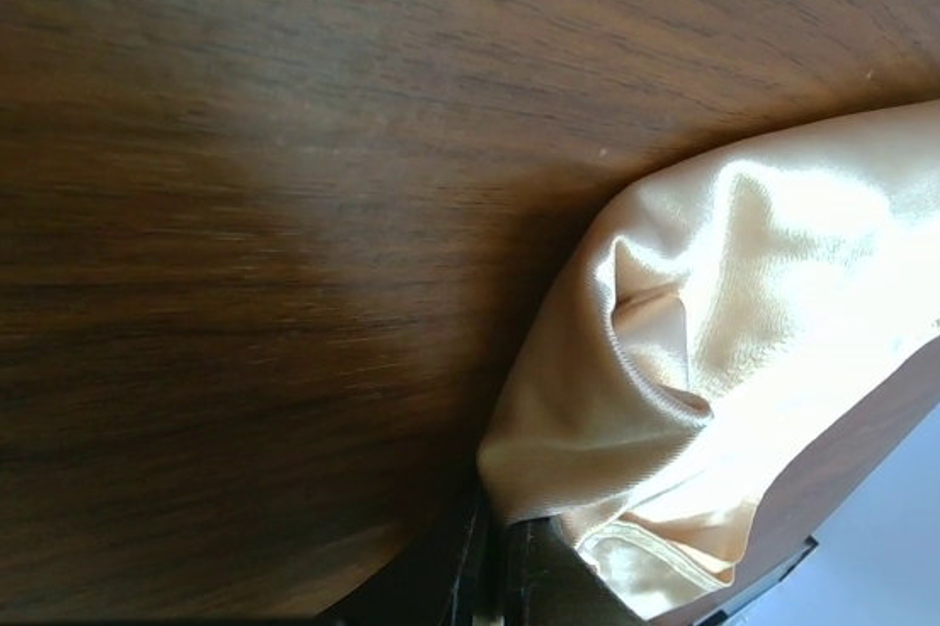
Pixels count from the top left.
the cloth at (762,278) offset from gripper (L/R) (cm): right 6
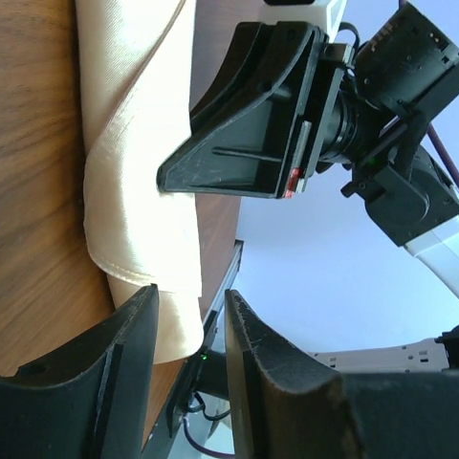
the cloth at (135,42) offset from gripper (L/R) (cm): left 2
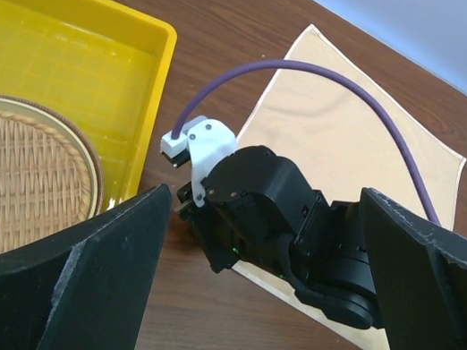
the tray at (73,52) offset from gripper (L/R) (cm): left 26
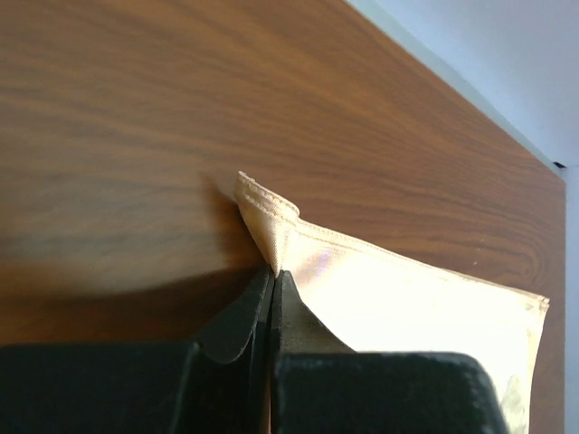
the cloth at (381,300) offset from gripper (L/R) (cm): right 6
